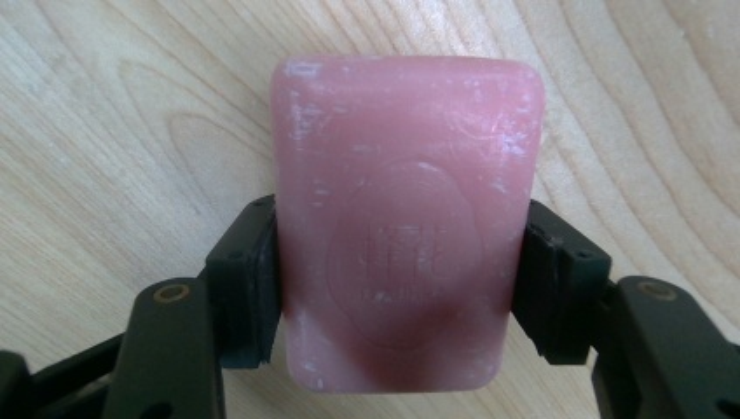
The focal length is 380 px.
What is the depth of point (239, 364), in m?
0.065
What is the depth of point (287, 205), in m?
0.065
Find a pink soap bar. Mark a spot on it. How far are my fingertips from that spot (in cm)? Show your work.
Where the fingertips would meet: pixel (399, 231), depth ~ 11.2 cm
Pink soap bar: pixel (407, 131), depth ~ 5.9 cm
Forward = object depth - fingertip depth = 5.9 - 11.2 = -5.3 cm
Right of the fingertips ~ -0.3 cm
Down from the fingertips ~ -1.9 cm
Straight-line distance = sqrt(forward**2 + right**2 + down**2) = sqrt((-5.3)**2 + (-0.3)**2 + (-1.9)**2) = 5.6 cm
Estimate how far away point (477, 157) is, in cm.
6.1
